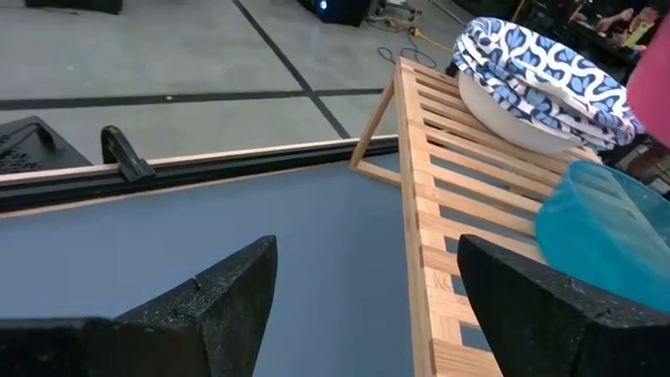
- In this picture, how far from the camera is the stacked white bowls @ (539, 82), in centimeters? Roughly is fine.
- It's 26 cm away.
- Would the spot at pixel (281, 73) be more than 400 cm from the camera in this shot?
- nope
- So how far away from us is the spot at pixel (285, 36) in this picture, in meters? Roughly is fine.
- 2.66 m or so.
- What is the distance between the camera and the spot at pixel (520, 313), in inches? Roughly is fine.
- It's roughly 3 in from the lens.
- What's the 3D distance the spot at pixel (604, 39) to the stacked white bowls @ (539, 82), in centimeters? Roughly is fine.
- They're about 395 cm apart.
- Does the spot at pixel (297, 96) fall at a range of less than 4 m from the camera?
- yep
